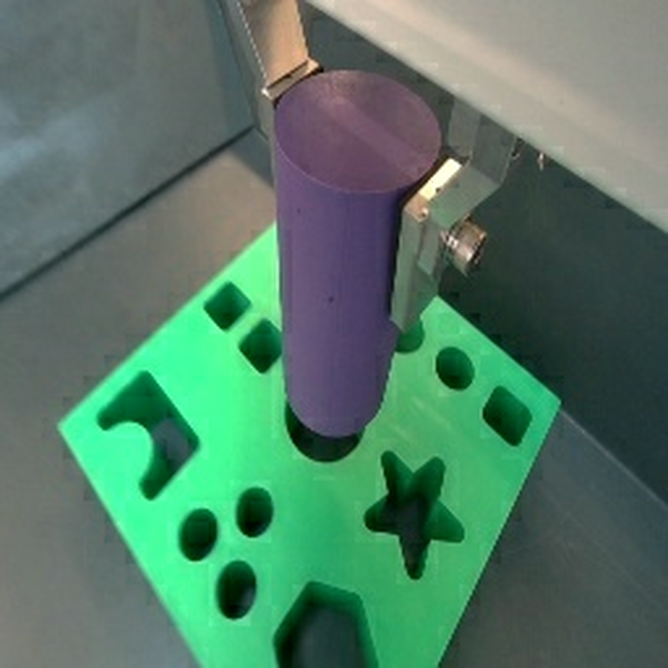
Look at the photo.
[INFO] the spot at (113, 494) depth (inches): 8.9
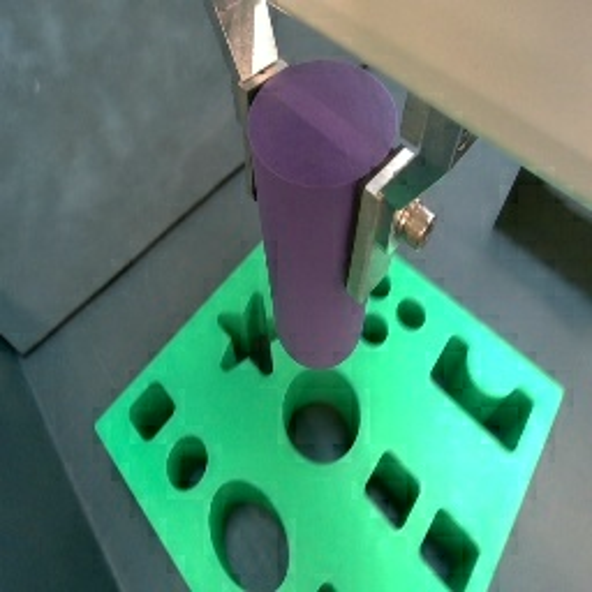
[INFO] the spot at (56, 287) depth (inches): 13.0
